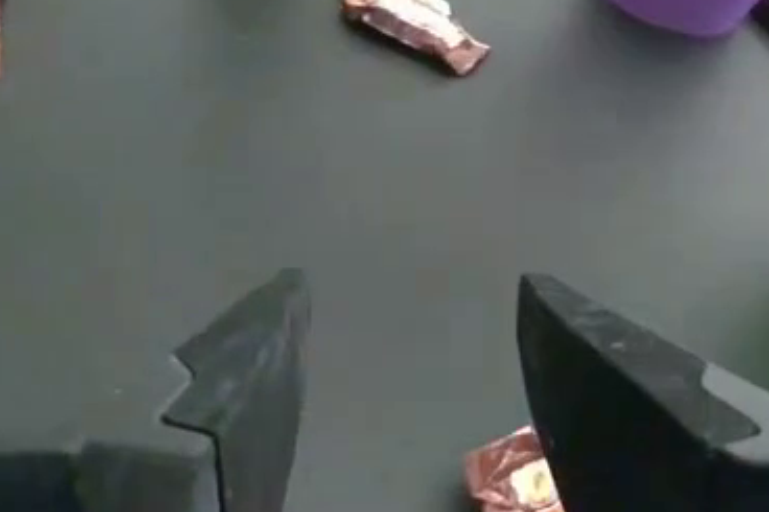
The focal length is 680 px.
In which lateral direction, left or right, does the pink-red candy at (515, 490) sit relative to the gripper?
right
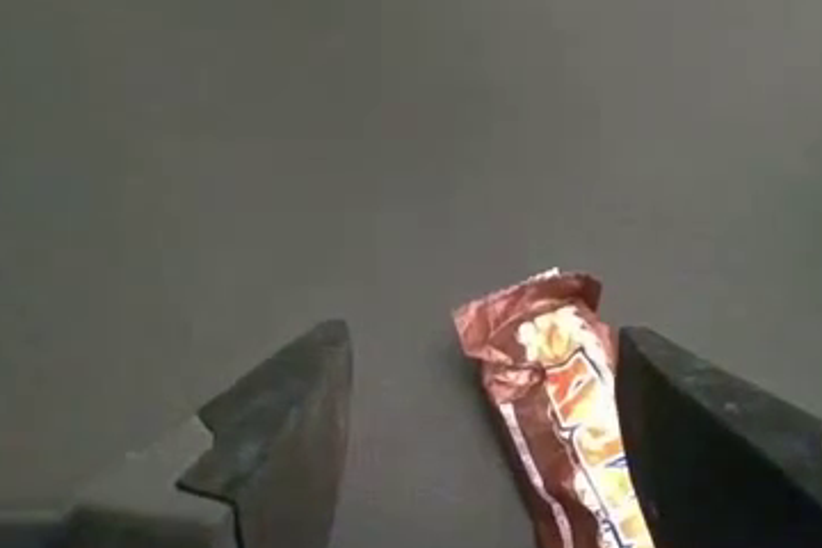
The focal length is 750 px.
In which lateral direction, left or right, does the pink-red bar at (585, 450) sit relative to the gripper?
right
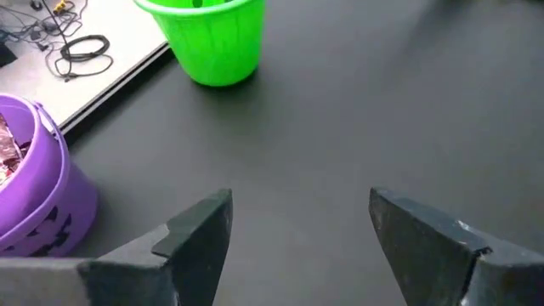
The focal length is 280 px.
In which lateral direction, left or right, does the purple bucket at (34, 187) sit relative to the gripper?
left
